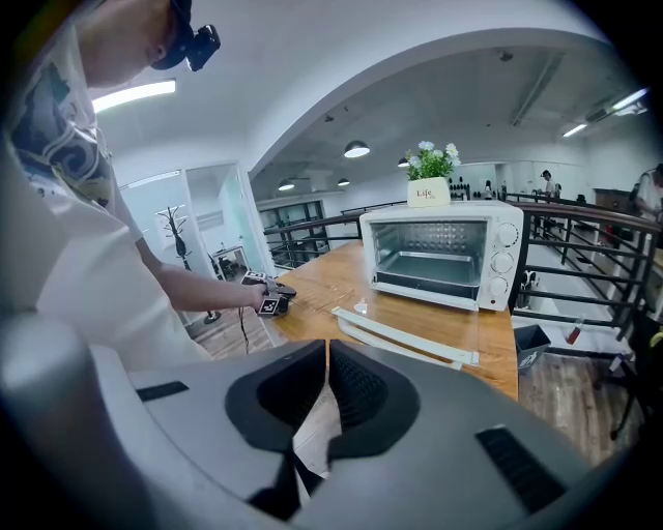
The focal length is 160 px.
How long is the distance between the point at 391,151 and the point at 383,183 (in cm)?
109.8

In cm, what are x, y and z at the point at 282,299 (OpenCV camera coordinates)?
(-16.3, 12.5, 50.9)

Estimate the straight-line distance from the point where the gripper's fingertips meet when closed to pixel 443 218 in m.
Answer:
0.391

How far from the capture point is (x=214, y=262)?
135.09 inches

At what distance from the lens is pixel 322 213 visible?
5.824m

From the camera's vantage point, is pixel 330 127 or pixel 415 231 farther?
pixel 330 127

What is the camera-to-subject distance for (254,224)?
8.908ft

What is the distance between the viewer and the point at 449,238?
1.714 ft

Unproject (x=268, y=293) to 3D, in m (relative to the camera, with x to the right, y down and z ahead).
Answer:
(-0.190, 0.094, 0.458)

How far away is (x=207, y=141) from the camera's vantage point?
5.870ft

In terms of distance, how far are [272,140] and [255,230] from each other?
1.585 metres

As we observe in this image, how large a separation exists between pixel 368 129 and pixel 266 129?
271.3 centimetres

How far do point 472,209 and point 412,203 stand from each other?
6.84 inches

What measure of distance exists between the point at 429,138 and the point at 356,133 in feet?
6.884

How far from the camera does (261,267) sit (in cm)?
306.5

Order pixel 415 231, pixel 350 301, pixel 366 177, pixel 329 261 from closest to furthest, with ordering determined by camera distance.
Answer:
pixel 350 301 < pixel 415 231 < pixel 329 261 < pixel 366 177

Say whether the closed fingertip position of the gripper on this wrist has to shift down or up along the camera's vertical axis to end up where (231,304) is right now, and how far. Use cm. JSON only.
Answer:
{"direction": "down", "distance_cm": 6.1}

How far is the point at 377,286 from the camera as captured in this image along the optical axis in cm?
52.9

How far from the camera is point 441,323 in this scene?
13.51 inches

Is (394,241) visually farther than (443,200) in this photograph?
Yes

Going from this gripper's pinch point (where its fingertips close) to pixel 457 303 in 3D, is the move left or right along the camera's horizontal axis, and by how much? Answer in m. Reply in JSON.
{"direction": "right", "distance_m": 0.346}

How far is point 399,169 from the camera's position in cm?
440.4

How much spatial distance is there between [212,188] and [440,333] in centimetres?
395.0

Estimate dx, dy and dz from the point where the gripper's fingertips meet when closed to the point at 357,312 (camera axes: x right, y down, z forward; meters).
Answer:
(0.092, 0.102, 0.369)

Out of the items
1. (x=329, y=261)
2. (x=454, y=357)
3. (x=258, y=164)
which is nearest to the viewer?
(x=454, y=357)

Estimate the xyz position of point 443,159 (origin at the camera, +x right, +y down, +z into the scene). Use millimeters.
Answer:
(304, -277, 322)

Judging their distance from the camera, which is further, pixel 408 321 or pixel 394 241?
pixel 394 241
